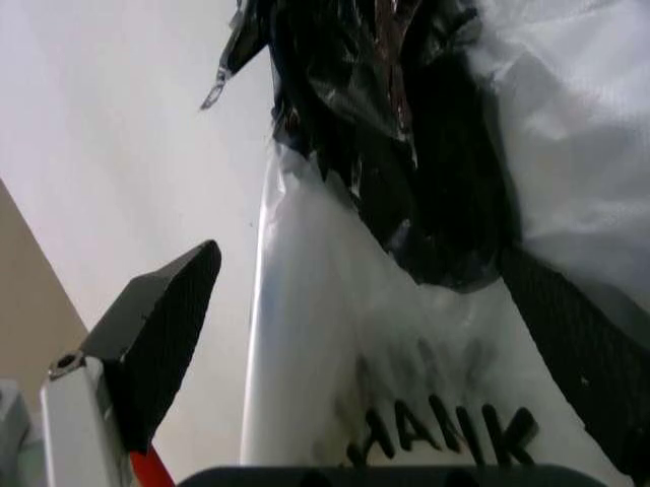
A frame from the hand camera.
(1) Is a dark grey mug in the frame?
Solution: No
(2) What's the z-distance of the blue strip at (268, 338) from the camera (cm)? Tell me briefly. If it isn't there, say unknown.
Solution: unknown
